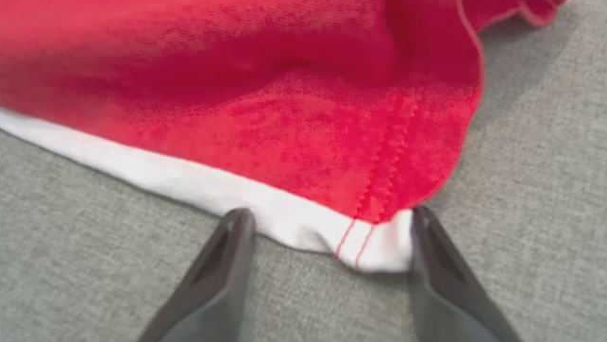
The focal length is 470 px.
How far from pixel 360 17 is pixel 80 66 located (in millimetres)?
75

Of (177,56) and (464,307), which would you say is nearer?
(464,307)

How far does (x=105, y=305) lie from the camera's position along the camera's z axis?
0.10 m

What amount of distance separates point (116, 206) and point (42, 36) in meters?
0.05

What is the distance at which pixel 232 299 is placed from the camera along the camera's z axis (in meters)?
0.09

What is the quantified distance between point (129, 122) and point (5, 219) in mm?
40

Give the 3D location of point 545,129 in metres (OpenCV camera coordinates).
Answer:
(0.060, -0.010, 0.114)

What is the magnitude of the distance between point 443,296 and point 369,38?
58mm

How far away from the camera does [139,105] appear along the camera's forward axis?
0.13 m

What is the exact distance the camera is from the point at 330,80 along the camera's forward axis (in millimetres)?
118

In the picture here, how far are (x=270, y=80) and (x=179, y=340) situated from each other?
6.9 cm

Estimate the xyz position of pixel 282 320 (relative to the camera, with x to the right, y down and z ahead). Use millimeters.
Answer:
(-4, 31, 97)

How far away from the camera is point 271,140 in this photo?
0.12 meters

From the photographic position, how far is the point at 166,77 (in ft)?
0.40

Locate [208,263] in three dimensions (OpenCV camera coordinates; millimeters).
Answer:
(-19, 18, 91)

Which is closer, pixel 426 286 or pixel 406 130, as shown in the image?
pixel 426 286

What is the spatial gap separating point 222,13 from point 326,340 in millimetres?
76

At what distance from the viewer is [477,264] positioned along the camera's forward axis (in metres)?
0.10

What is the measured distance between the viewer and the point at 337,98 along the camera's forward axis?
11.7 cm

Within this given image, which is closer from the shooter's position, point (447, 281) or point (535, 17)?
point (447, 281)

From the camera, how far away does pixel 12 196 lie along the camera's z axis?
0.12m
